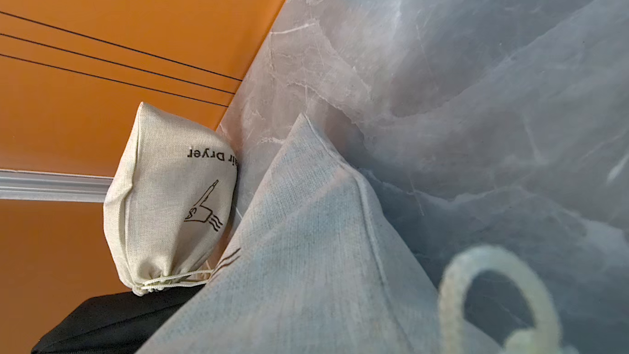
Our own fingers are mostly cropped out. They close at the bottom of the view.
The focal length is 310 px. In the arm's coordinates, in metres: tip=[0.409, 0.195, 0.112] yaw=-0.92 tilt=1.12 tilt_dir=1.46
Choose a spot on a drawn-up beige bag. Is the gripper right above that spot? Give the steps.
Drawn-up beige bag: pixel (170, 193)
Spot straight below the gripper: (490, 300)
Gap right in the picture ≈ -0.321 m
Gap up in the picture ≈ 0.070 m
Picture right, in the arm's axes = (cos(yaw), sin(yaw)) = (cos(-0.92), sin(-0.92)) = (0.606, -0.796)
Picture up, in the arm's axes = (-sin(yaw), cos(yaw)) = (0.796, 0.606)
Move = gap right × picture right + gap up × picture up = -0.321 × (0.606, -0.796) + 0.070 × (0.796, 0.606) = (-0.139, 0.298) m
Target = tip + move = (0.409, 0.195) + (-0.139, 0.298) = (0.270, 0.493) m
Distance to move = √((-0.139)² + 0.298²) = 0.329 m
Lined up (within 0.02 m)? 0.329 ≥ 0.02, so no
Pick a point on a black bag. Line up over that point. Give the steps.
Black bag: pixel (85, 349)
Spot straight below the gripper: (490, 300)
Gap right in the picture ≈ -0.369 m
Gap up in the picture ≈ -0.092 m
Picture right, in the arm's axes = (cos(yaw), sin(yaw)) = (cos(-0.92), sin(-0.92)) = (0.606, -0.796)
Picture up, in the arm's axes = (-sin(yaw), cos(yaw)) = (0.796, 0.606)
Move = gap right × picture right + gap up × picture up = -0.369 × (0.606, -0.796) + (-0.092) × (0.796, 0.606) = (-0.297, 0.238) m
Target = tip + move = (0.409, 0.195) + (-0.297, 0.238) = (0.112, 0.433) m
Distance to move = √((-0.297)² + 0.238²) = 0.381 m
Lined up already (within 0.02 m)? 0.381 ≥ 0.02, so no
